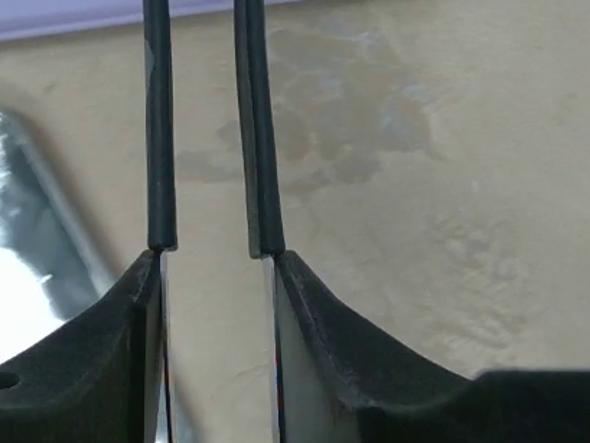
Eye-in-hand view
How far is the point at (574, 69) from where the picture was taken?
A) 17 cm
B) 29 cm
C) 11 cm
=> B
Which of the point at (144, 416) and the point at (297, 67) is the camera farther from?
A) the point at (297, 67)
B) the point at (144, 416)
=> A
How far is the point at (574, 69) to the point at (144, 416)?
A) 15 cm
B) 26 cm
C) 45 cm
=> B
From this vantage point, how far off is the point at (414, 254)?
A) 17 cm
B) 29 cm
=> B
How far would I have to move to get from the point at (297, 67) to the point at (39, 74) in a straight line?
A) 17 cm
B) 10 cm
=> B
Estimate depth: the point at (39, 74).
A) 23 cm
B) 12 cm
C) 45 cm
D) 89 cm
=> A
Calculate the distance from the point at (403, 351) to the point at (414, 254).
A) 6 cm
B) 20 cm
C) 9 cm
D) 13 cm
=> B
